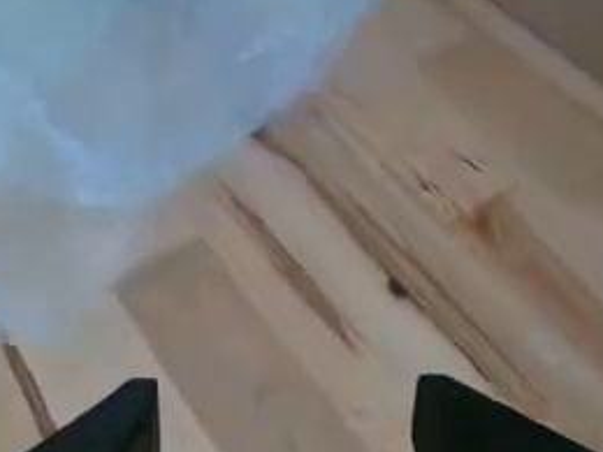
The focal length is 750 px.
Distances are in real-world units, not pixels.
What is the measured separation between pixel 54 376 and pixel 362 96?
7.48 inches

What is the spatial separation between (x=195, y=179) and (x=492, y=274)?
131mm

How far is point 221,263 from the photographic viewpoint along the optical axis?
0.306m

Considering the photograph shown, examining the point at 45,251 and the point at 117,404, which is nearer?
the point at 117,404

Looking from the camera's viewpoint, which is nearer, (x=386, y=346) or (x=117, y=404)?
(x=117, y=404)

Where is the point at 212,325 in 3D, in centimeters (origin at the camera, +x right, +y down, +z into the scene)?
(-3.5, 3.9, 29.0)

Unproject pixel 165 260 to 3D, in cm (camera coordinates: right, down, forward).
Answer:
(-5.7, 1.4, 30.7)

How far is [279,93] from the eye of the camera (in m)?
0.362

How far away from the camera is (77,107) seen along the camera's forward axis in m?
0.356

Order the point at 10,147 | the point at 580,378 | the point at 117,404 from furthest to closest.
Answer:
1. the point at 10,147
2. the point at 580,378
3. the point at 117,404

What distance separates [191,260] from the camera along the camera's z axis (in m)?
0.307

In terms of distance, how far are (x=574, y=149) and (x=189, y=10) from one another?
201 mm

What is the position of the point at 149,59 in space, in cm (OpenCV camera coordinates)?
(-7.7, -8.3, 37.6)

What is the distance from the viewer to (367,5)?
15.69 inches

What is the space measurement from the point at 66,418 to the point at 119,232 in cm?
8.4

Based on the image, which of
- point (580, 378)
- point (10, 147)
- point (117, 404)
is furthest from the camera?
point (10, 147)

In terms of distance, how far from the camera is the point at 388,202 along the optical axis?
0.326 m

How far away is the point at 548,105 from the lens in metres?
0.359

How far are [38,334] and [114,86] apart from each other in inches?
5.35

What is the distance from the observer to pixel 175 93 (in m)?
0.362

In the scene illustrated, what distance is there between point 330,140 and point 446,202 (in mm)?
59

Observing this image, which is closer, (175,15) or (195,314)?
(195,314)

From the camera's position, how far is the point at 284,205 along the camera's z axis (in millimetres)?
324
